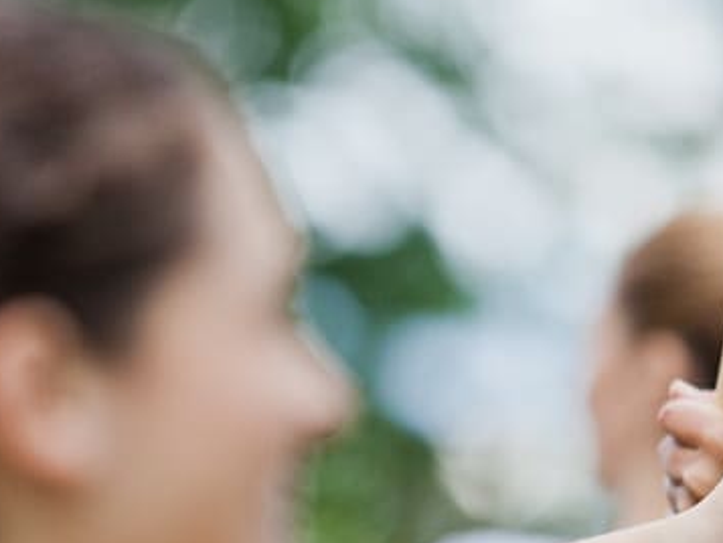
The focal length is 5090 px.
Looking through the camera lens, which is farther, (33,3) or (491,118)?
(491,118)

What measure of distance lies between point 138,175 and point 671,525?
2140mm

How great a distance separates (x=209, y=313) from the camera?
3136 millimetres

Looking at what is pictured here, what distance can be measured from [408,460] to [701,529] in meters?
12.7

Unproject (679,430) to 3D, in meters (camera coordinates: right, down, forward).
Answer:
(0.36, 0.18, 5.76)

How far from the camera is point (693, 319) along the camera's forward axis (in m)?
8.66

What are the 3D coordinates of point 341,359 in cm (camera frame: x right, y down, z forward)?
(-7, 29, 1694)

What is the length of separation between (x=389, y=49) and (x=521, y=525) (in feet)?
12.7

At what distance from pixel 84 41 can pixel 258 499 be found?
0.32m

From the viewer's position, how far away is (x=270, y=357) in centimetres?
315

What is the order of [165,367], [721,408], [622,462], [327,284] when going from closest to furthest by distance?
[165,367] → [721,408] → [622,462] → [327,284]

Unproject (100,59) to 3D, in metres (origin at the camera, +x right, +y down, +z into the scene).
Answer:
(-0.16, -0.13, 3.21)

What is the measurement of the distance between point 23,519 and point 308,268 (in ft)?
45.2

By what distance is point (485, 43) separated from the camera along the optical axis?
18.2 metres

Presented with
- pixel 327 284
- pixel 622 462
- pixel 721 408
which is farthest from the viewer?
pixel 327 284

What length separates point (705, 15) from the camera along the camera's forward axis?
725 inches

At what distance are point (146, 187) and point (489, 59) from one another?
49.4 feet

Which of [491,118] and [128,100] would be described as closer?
[128,100]

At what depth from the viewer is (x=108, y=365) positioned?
10.1 ft

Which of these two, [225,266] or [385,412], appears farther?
[385,412]

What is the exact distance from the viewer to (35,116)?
10.2ft

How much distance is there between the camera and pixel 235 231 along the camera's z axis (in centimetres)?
320

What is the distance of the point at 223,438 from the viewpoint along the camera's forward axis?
310 cm
